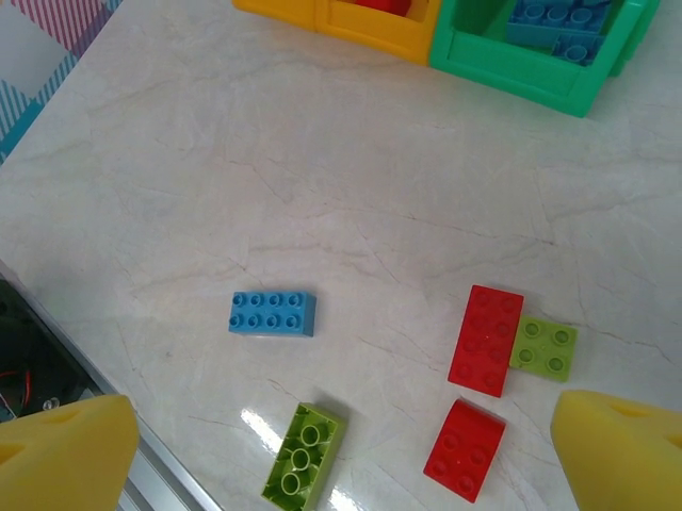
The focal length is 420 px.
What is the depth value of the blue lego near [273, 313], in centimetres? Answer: 31.3cm or so.
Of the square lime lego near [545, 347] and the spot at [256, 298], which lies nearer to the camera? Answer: The square lime lego near [545, 347] is nearer.
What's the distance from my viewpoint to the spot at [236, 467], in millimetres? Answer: 305mm or so.
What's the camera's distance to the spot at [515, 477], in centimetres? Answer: It's 24.4cm away.
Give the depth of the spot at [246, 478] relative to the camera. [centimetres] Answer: 30.0cm or so.
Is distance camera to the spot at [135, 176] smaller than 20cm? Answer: no
